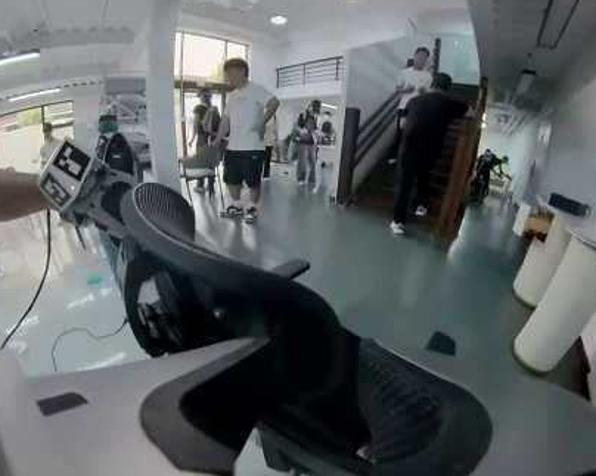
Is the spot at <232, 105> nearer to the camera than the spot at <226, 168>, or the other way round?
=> The spot at <232, 105>
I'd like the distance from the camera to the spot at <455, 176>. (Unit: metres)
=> ~1.90 m
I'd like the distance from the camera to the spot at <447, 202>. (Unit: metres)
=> ~2.03 m
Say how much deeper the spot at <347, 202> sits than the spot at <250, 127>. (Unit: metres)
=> ~1.06 m
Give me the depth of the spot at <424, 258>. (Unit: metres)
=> ~1.83 m
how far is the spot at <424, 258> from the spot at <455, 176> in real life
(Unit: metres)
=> ~0.93 m
